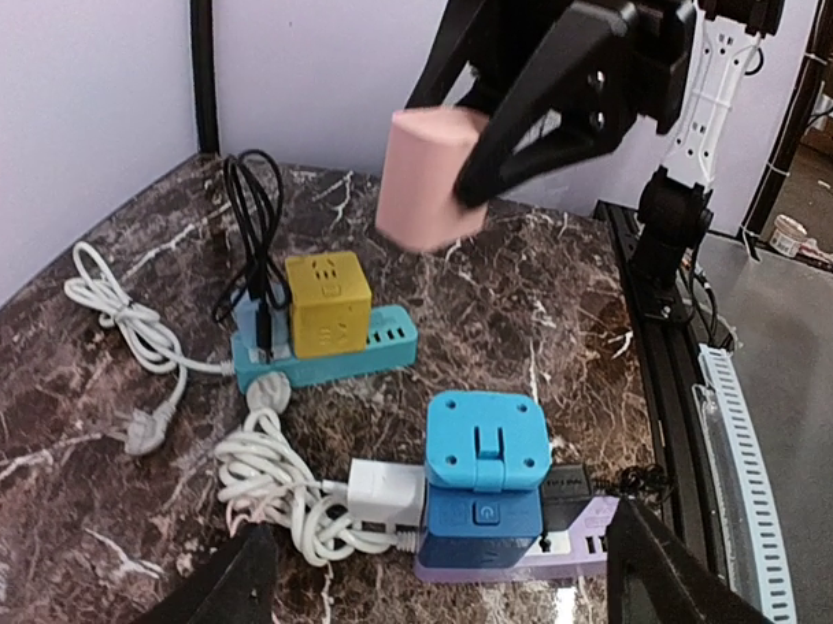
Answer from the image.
Relative to the gripper, how far over to the left or right is the yellow cube? Answer in cm.

6.4 to the left

Relative to the gripper, how far over to the left or right is the teal power strip? Answer in cm.

2.2 to the left

Along the gripper's pointing direction, would the yellow cube lie beyond a 37cm advance?

No.

Along the line the hand is pointing, how far ahead of the fingertips does the pink plug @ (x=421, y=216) lie? Answer in cm.

9.0

How far must you still advance to be level with the teal power strip? Answer in cm.

28.2

